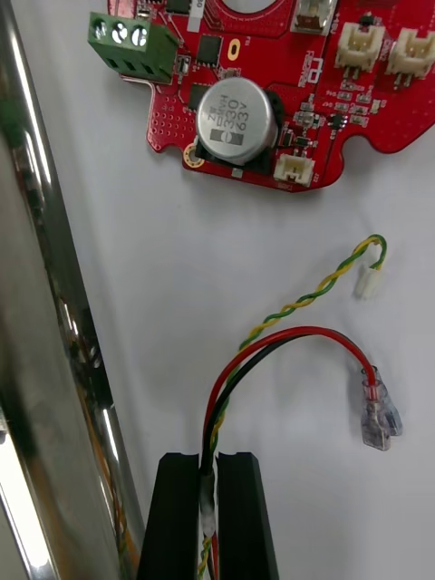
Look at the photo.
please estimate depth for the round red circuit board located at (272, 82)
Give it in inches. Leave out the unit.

3.2

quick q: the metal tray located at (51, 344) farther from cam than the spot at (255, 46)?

Yes

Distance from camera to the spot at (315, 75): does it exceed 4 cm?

Yes

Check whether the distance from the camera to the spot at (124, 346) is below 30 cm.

Yes

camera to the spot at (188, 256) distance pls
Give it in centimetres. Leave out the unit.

10.5

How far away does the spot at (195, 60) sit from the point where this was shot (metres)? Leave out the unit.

0.086

